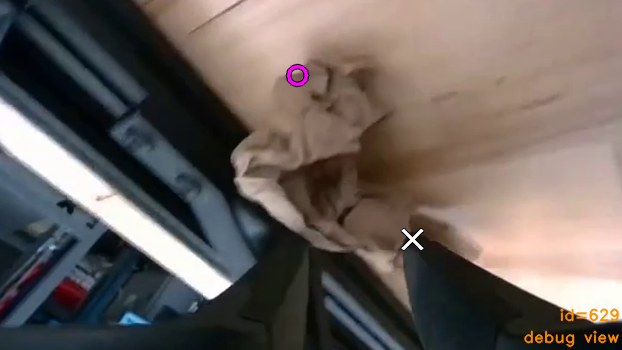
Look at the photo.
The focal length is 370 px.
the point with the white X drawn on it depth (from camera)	3.8 inches
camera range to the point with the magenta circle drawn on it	3.8 inches
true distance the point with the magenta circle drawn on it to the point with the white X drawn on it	2.1 inches
